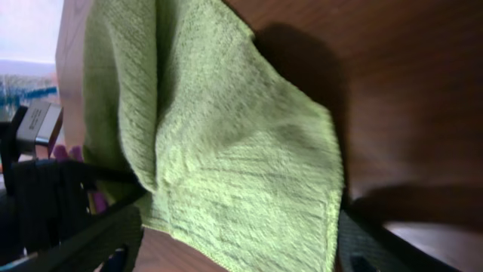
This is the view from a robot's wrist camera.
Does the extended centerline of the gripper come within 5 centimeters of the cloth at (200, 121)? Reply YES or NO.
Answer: YES.
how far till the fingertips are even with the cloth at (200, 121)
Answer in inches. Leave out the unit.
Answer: 2.4
